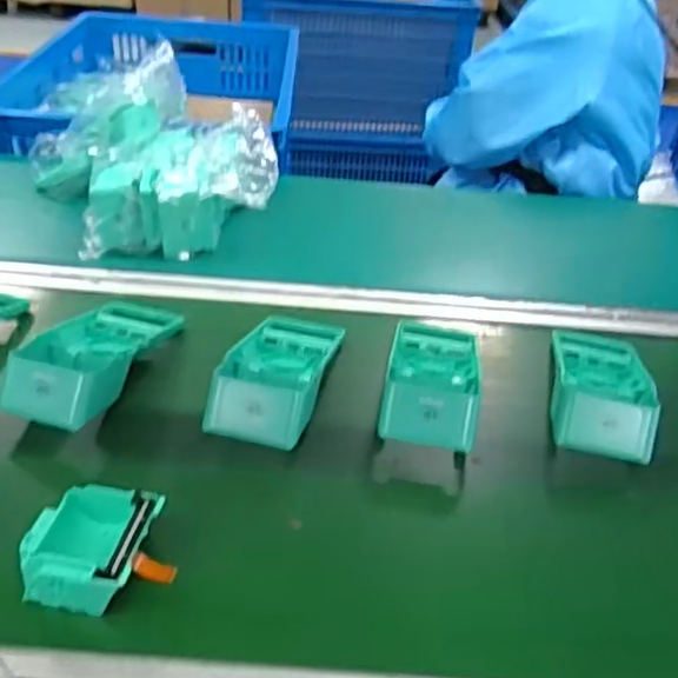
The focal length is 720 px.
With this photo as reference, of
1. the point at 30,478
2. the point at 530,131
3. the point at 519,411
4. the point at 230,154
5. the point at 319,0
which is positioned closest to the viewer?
the point at 30,478

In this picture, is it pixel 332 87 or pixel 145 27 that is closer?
pixel 145 27

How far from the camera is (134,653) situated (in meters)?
0.463

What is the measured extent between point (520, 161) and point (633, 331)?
1.764ft

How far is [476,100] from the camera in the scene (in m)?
1.202

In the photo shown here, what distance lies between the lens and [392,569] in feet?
1.839

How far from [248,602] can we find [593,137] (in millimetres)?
986

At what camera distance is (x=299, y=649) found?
1.690 ft

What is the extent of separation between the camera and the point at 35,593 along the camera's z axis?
0.462m

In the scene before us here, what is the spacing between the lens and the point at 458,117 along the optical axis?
1.235 metres

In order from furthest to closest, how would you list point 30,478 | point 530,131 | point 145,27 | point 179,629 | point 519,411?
point 145,27 > point 530,131 > point 519,411 > point 30,478 > point 179,629

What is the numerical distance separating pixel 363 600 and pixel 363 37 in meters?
1.973

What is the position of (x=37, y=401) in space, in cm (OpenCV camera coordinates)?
(-24.1, 5.0, 57.8)

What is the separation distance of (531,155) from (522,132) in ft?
0.194

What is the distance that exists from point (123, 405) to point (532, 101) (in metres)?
0.846

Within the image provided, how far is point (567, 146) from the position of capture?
119.6 cm

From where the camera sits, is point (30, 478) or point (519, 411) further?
point (519, 411)

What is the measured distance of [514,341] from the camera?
761 millimetres

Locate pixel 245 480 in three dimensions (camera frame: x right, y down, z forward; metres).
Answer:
(-0.073, 0.111, 0.567)

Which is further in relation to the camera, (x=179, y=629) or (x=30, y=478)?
(x=30, y=478)

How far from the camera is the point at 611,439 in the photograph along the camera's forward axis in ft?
1.978

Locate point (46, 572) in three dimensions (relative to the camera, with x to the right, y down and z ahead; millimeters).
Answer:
(-184, 147, 456)

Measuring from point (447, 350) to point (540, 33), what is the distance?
713mm
